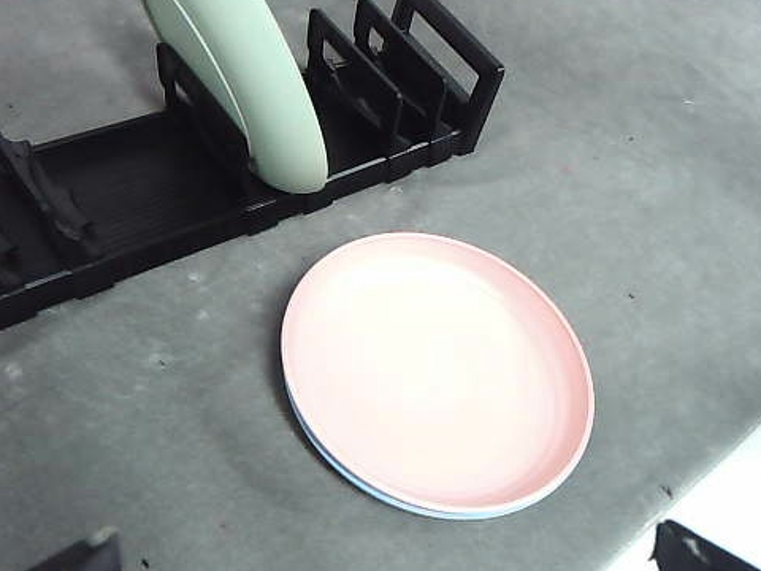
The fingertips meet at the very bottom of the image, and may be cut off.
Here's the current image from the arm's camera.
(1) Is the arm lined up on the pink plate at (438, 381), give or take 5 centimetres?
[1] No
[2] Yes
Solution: [1] No
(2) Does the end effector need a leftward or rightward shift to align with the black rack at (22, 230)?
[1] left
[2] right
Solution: [1] left
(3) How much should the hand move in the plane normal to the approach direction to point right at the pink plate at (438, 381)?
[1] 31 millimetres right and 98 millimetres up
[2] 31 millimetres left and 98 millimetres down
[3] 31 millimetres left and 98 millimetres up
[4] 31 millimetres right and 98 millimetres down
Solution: [4] 31 millimetres right and 98 millimetres down
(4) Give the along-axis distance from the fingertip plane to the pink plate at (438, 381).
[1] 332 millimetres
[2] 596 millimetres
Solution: [1] 332 millimetres
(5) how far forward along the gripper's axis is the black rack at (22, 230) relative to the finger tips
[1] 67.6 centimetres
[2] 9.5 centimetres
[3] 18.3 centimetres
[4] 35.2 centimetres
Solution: [4] 35.2 centimetres
